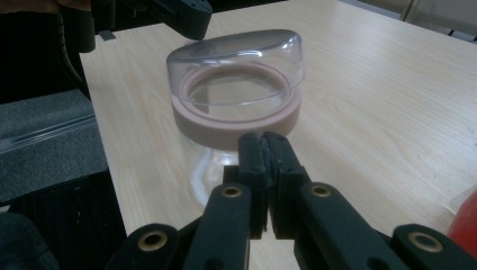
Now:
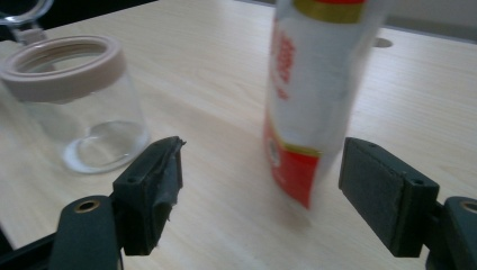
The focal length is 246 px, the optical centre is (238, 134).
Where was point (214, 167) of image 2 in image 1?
hidden
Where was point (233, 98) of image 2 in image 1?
[382, 155]
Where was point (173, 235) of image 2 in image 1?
out of view
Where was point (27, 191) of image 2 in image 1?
[156, 212]
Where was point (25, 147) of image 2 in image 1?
[156, 155]
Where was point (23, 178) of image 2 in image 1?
[152, 193]
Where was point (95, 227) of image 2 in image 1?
on the gripper
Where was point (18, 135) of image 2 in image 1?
[151, 138]
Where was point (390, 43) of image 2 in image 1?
out of view
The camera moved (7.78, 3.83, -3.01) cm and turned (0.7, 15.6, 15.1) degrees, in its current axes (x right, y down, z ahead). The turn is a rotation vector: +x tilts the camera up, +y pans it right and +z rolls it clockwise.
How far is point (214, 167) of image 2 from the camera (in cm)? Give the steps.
Match in image 1: hidden, so can't triangulate
Depth: about 21.3 cm
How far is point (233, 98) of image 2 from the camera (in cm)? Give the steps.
Match in image 1: (382, 155)
Lens distortion: small
Corrected for the turn = (382, 155) rotated by (-0.7, -15.6, -15.1) degrees = (304, 130)
Shift in x = 304 - 233 = 71 px
Pixels from centre = 304 - 238 = 66 px
Depth = (focal length * move right - pixels from centre * move ahead) / shift = (246 * 7.78 - 66 * (-3.01)) / 71 = (1913.88 - (-198.66)) / 71 = 2112.54 / 71 = 29.8 cm
